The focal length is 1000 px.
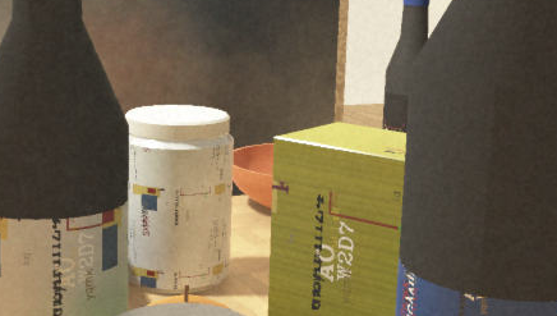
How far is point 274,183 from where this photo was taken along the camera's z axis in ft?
1.826

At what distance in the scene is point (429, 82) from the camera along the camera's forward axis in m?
0.365

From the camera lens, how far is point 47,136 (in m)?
0.453

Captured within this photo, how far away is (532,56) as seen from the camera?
34.4 centimetres

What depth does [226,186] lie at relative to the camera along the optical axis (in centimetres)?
80.2

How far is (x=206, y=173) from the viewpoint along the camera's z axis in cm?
78.1

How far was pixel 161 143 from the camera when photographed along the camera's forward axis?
30.35 inches
